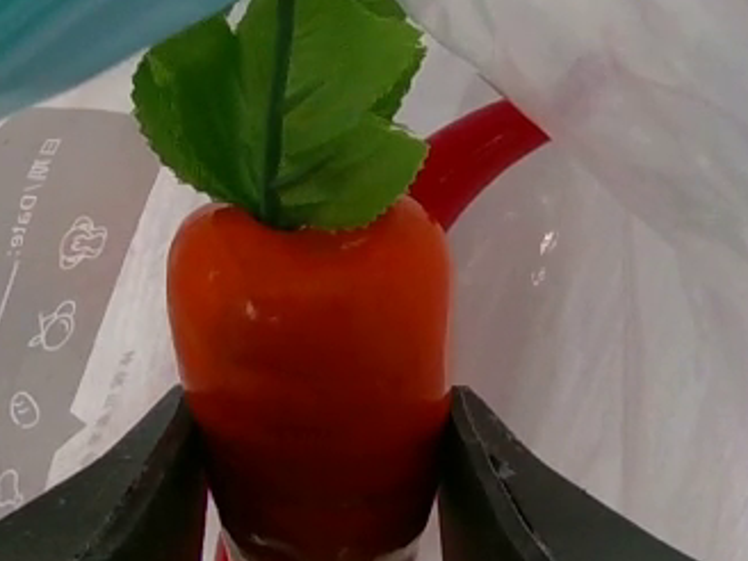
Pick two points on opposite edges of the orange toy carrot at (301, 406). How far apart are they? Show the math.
True size ≈ 3.5 cm
Opposite edges: (198, 423), (448, 383)
Apparent size = sqrt((448 - 198)^2 + (423 - 383)^2) = 253 px
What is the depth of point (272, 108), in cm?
11.0
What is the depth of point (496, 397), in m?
0.224
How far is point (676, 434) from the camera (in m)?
0.213
